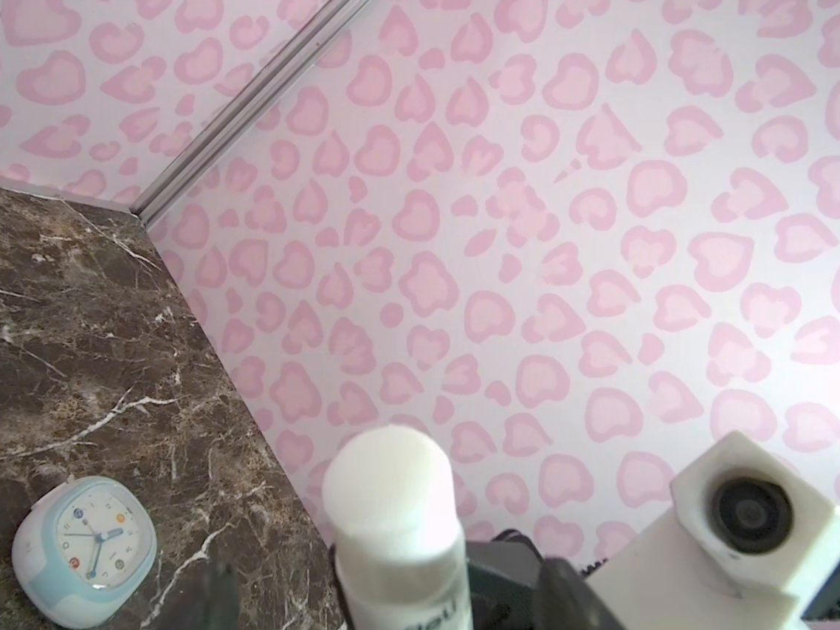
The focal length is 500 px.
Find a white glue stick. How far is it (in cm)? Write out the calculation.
Location: (386, 492)
Edge pixels: (335, 561), (463, 535)
Size in the image = sqrt((463 - 335)^2 + (561 - 535)^2) = 131 px
True size ≈ 2.4 cm
Depth = focal length * true size / size in the image = 500 * 2.4 / 131 = 9.2 cm
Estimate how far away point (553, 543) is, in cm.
67.5
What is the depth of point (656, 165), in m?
0.643
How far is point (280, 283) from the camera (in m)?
0.783
